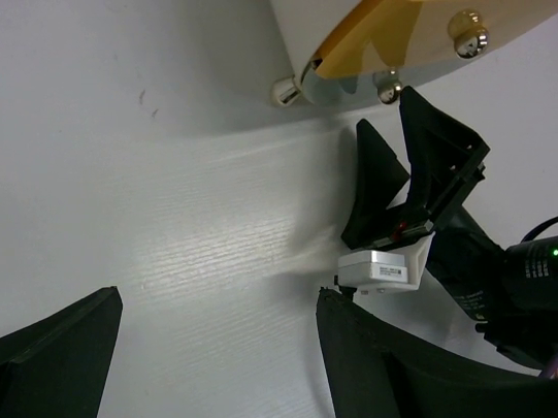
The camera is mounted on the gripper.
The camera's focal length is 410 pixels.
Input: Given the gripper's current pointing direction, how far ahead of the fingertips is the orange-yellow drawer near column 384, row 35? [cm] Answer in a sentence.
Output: For the fingertips to be even with the orange-yellow drawer near column 384, row 35, the arm must advance 18 centimeters.
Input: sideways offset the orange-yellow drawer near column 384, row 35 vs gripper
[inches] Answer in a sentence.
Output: Measured left/right from the fingertips, the orange-yellow drawer near column 384, row 35 sits 4 inches to the right.
